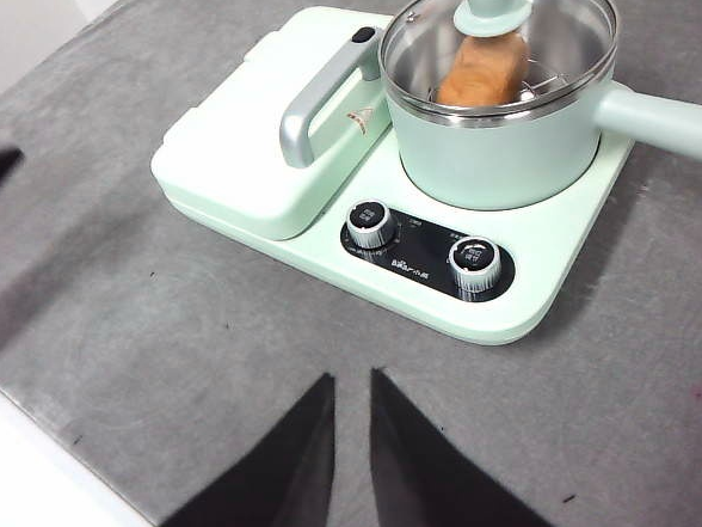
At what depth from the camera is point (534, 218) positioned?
380 mm

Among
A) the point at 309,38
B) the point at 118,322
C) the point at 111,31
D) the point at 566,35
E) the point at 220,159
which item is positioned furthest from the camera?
the point at 111,31

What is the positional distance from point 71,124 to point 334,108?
0.44 meters

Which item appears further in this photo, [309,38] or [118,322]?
[309,38]

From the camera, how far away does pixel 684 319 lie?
0.37 meters

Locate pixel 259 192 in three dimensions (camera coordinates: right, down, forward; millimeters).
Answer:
(-71, -55, 415)

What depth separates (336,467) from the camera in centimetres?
36.5

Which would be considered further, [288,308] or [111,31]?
[111,31]

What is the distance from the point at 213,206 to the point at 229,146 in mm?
54

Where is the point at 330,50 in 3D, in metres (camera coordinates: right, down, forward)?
(-0.019, -0.193, 0.490)

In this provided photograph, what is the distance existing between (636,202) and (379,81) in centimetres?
23.0

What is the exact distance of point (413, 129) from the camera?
36.6cm

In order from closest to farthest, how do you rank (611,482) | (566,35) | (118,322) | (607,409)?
(611,482) → (607,409) → (566,35) → (118,322)

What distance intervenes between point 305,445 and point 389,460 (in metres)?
0.01

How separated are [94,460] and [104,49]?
24.33 inches

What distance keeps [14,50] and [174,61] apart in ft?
2.65

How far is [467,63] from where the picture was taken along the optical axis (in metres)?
0.36

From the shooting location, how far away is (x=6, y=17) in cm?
122.6

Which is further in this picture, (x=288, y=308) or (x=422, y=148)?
(x=288, y=308)

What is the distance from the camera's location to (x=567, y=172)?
1.229 ft

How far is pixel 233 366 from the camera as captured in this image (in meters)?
0.43

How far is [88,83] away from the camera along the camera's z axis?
74.0cm

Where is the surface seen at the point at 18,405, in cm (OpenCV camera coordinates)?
(-28.0, 12.0, 45.6)
